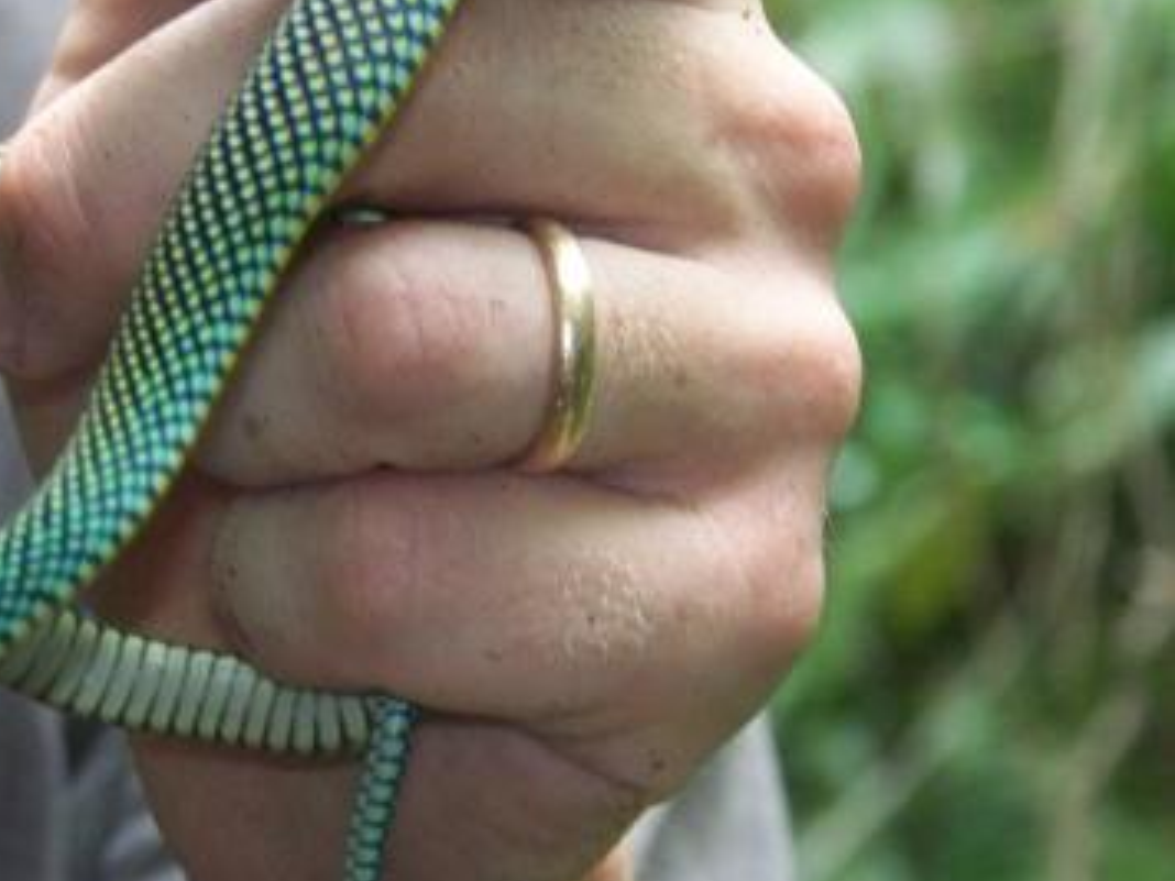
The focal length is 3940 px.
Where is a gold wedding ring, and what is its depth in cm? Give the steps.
Position in the image: (566, 344)
Opposite edges: (559, 466), (566, 229)
Size in pixels = √((566 − 559)² + (466 − 229)²) = 237 px
Physical size ≈ 2.1 cm
Depth = focal length × physical size / size in pixels = 3940 × 2.1 / 237 = 34.9 cm
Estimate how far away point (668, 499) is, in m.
0.360
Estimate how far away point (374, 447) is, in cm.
35.0
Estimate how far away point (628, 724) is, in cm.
36.6
